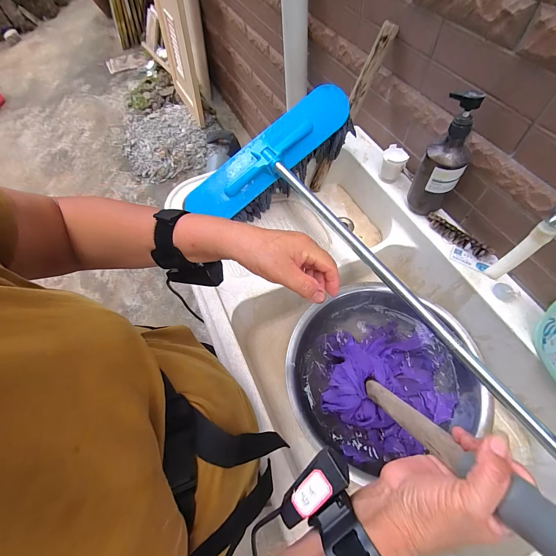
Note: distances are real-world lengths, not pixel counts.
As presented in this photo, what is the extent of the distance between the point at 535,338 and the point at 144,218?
66.2 centimetres

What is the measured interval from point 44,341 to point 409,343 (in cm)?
69.7

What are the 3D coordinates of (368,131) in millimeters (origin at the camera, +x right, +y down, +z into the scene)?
(259, -416, 815)

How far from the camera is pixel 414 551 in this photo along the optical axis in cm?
21.7

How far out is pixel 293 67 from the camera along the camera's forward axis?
112.6cm

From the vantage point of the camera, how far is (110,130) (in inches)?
93.49

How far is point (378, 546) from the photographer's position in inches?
8.50

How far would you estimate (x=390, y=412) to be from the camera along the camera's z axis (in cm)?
37.2

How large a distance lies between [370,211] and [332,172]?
170mm

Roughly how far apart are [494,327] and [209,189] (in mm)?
698

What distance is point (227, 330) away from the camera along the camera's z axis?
555 millimetres

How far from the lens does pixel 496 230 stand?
0.58 metres

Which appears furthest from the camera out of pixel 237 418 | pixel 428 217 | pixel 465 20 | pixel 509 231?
pixel 428 217

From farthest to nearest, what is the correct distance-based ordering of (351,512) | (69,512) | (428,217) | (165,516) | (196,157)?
1. (196,157)
2. (428,217)
3. (351,512)
4. (165,516)
5. (69,512)

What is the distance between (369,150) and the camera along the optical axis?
798 mm

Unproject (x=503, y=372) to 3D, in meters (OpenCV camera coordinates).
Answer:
(0.476, 0.199, 0.596)

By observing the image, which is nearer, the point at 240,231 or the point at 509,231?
the point at 240,231

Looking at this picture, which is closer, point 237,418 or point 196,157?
point 237,418

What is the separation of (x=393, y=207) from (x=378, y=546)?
28.11 inches

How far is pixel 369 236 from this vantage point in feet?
2.65

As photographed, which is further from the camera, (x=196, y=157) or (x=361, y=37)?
(x=196, y=157)

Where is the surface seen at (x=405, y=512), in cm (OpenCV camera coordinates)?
(9.9, 18.1, 22.1)

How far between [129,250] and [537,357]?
0.70 metres
